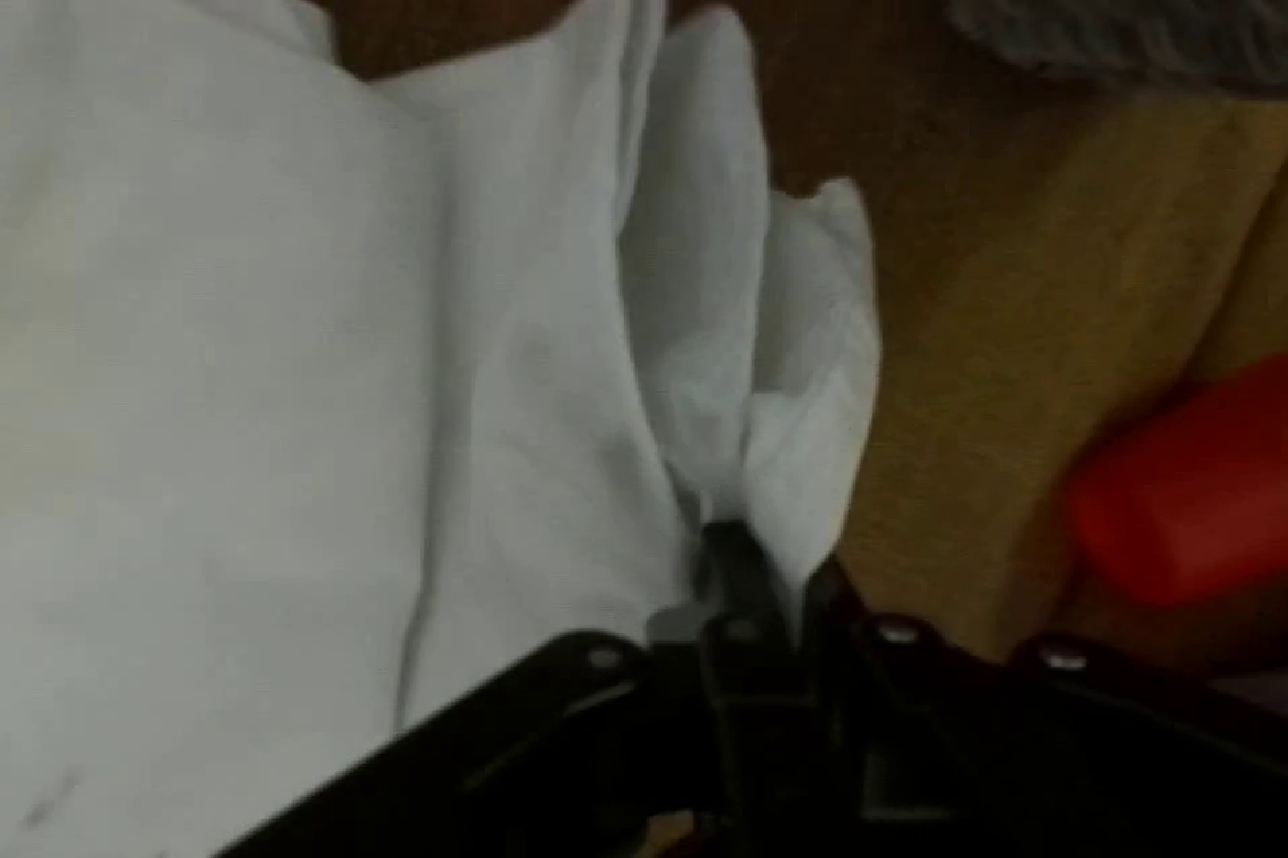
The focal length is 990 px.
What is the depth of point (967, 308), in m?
0.32
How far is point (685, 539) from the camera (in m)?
0.16
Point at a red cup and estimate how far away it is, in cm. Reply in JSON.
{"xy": [1255, 482], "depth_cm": 33.1}
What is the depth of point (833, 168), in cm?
28.3
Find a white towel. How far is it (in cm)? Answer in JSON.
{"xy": [268, 371], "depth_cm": 19.5}
